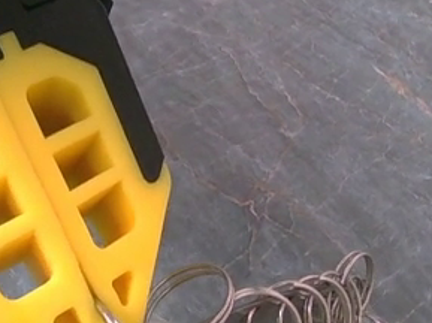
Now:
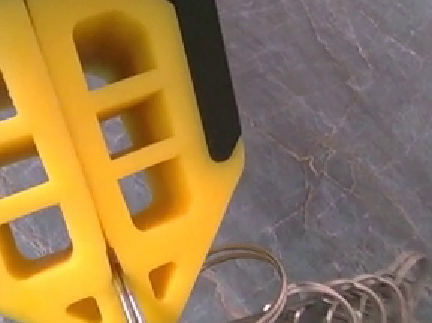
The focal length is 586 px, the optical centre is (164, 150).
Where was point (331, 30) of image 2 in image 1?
[260, 82]
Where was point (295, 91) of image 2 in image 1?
[231, 141]
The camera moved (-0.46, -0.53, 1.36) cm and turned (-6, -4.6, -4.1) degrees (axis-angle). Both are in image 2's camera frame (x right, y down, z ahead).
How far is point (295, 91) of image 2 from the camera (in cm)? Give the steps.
Match in image 1: (231, 141)
Lens distortion: small
Without the rotation = (231, 141) rotated by (6, 4.6, 4.1) degrees = (283, 85)
Disparity in x = 283 − 295 = -12 px
Pixels from centre = 283 − 164 = 119 px
Depth = (focal length × move right − pixels from centre × move ahead) / disparity = (586 × (-0.46) − 119 × 1.36) / (-12) = (-269.56 − 161.84) / (-12) = -431.4 / (-12) = 35.9 cm
